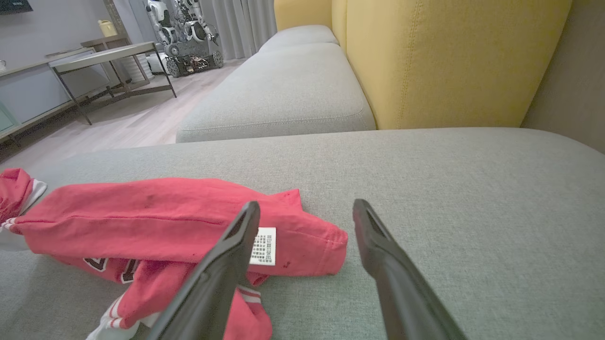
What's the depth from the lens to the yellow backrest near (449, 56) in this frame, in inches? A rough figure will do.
Approximately 17 in
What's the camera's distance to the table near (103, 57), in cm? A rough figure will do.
Approximately 164 cm
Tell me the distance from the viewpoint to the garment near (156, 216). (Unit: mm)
Approximately 173 mm
